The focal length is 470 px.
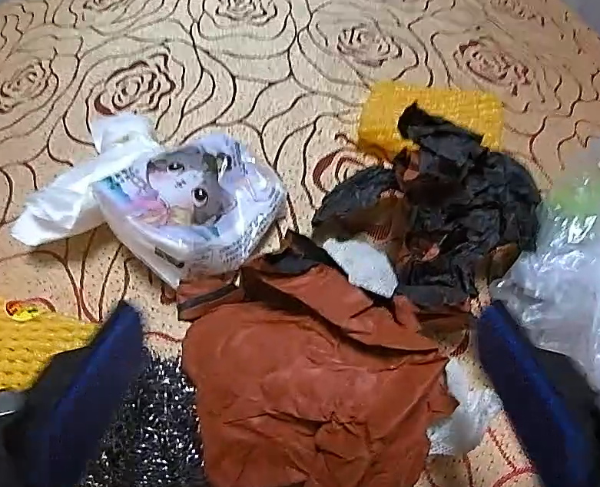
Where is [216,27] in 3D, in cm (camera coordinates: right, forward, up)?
(-6.6, 33.8, 16.7)

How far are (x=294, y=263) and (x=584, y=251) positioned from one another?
0.312ft

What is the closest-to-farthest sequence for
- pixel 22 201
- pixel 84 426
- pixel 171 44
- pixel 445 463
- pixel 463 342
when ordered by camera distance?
pixel 84 426 → pixel 445 463 → pixel 463 342 → pixel 22 201 → pixel 171 44

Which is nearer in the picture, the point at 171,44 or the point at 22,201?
the point at 22,201

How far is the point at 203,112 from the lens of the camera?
0.894 feet

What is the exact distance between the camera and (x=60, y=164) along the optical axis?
0.244m

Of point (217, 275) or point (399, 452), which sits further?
point (217, 275)

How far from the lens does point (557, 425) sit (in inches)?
2.77

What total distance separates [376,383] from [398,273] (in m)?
0.073

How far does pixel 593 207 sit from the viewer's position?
0.140 m

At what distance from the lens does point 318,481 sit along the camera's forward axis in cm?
9.6

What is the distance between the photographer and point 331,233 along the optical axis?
20.2cm

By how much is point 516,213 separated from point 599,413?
0.337 feet

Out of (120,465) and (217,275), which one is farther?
(217,275)

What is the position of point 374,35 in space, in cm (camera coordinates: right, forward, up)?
(5.7, 33.3, 15.7)

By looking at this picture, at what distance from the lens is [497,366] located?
0.333 feet

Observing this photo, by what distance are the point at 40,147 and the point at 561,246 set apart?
275mm

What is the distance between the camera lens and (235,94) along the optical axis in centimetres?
28.4

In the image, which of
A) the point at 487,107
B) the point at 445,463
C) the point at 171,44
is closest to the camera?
the point at 445,463

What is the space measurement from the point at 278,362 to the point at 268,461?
2.4 cm

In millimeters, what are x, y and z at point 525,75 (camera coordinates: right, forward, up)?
(170, 310, 121)

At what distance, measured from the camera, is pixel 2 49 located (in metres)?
0.330

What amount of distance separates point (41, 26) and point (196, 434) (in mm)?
395
